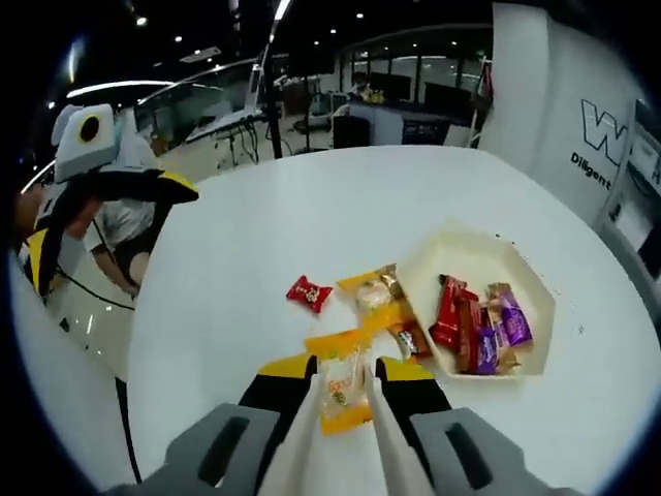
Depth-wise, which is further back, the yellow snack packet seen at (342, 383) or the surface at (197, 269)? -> surface at (197, 269)
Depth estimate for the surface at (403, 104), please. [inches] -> 82.4
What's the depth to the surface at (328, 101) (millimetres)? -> 3829
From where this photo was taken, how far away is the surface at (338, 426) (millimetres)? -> 118
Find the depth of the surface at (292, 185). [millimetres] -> 431
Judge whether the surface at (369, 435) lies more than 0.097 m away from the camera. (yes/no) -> Yes.
